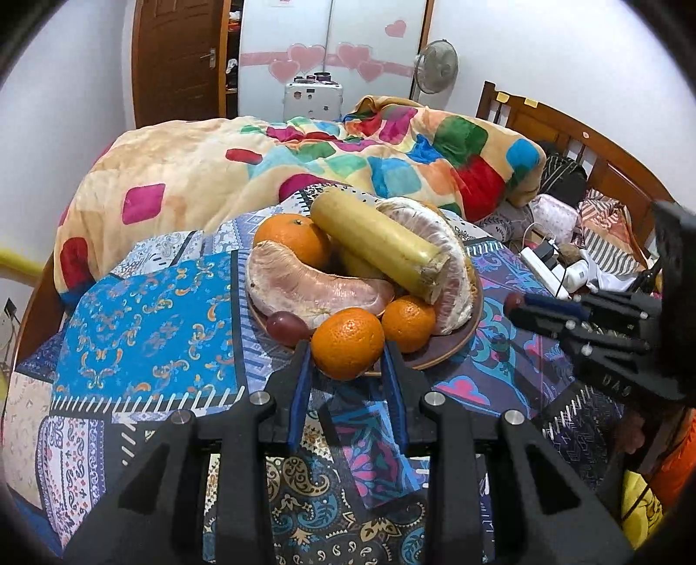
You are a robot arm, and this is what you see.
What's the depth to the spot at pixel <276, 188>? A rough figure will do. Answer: 39 cm
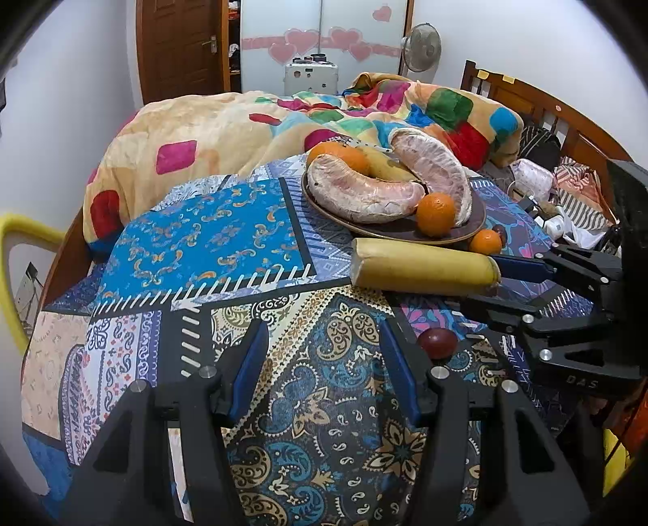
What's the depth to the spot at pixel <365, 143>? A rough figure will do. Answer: 45 cm
